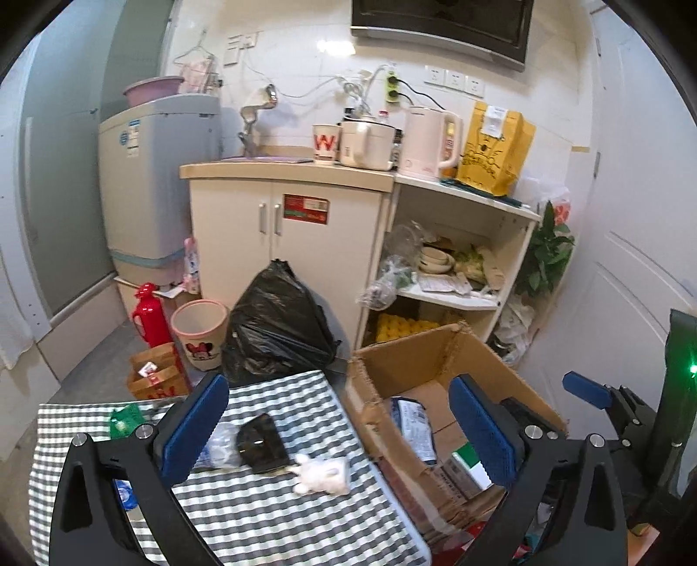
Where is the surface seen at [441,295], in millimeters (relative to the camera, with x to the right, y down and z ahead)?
(346, -11, 857)

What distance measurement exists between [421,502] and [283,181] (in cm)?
81.4

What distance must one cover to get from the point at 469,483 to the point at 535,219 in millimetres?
771

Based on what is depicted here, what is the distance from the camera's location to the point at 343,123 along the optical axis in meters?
0.679

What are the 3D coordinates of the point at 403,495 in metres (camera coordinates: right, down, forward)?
(0.081, 0.243, 0.261)

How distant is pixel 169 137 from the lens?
0.704 metres

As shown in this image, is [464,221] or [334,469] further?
[464,221]

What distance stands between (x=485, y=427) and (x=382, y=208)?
72.1 cm

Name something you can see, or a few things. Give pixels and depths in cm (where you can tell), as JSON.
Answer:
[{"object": "white door", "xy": [631, 270]}, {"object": "black wallet", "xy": [261, 441], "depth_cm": 28.2}, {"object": "cream cabinet", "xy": [287, 230], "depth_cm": 81.7}, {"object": "white toy", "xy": [324, 472], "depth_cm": 26.2}, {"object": "box", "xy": [414, 361], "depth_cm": 42.9}, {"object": "black rubbish bag", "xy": [279, 322], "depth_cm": 82.8}]

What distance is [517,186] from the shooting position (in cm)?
79.4

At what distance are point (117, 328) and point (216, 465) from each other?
4.438 feet

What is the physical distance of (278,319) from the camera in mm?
826

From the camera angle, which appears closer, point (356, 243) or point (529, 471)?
point (529, 471)

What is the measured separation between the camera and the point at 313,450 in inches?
12.66

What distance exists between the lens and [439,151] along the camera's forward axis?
68.3cm

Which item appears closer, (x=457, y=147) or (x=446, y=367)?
(x=446, y=367)

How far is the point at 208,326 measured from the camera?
1018 mm

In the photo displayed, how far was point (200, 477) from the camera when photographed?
0.257m
